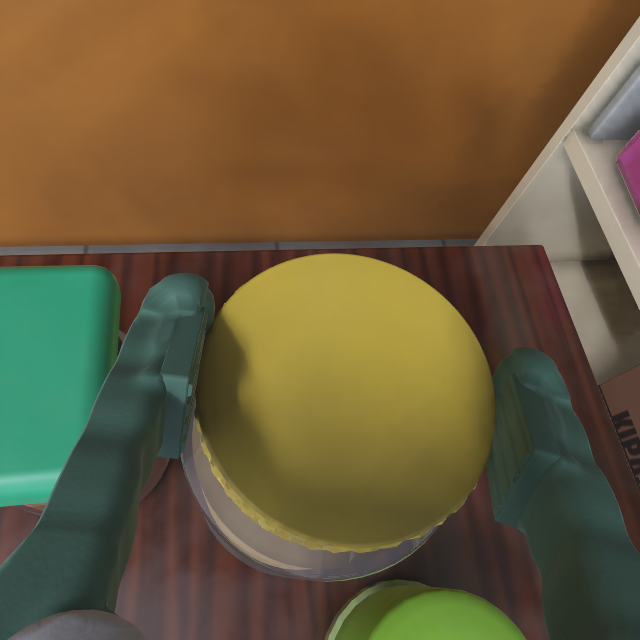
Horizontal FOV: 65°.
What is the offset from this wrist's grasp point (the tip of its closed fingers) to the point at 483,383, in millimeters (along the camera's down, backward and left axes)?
(6, 6, -34)

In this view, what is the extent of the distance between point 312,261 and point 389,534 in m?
0.07

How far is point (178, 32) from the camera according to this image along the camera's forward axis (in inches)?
26.26

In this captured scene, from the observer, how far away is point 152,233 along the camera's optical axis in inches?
40.85

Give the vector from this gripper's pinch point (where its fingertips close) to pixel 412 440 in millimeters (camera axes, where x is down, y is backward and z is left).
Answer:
(18, 16, -14)

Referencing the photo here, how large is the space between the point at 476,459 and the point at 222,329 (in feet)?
0.23

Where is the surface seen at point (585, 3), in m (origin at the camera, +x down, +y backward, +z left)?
(-0.447, -0.705, -0.375)

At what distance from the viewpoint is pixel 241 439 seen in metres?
0.11

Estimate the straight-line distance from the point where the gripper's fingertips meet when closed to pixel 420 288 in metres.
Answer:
0.03

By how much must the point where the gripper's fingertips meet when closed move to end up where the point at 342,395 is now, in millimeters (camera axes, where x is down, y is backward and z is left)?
(8, 13, 3)

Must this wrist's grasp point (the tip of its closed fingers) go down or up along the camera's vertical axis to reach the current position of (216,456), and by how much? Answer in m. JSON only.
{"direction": "down", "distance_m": 0.019}

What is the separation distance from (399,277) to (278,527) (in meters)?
0.07

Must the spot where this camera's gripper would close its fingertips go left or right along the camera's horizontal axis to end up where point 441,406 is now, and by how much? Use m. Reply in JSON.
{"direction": "right", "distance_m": 0.022}

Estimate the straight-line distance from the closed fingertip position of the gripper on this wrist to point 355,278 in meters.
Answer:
0.02

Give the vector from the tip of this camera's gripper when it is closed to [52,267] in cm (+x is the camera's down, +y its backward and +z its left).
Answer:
(-4.1, -14.9, 16.1)

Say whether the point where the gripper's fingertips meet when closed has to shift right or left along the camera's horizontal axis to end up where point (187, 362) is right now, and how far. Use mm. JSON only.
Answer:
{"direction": "left", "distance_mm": 35}

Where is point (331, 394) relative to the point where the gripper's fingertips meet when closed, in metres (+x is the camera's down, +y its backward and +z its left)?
(0.007, 0.014, 0.006)

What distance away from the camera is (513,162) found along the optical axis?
3.231ft

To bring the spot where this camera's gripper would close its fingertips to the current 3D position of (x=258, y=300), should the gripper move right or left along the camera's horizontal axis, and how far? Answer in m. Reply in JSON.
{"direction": "left", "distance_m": 0.024}

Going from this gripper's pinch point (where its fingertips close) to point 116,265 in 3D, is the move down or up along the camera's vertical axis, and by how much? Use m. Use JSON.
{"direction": "up", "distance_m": 0.065}
